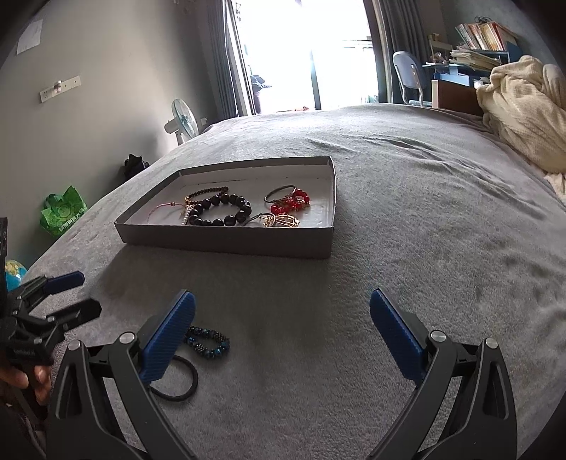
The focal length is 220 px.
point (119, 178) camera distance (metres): 1.3
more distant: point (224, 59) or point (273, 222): point (224, 59)
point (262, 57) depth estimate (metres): 2.2
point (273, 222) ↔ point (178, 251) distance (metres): 0.1
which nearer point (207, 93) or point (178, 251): point (178, 251)
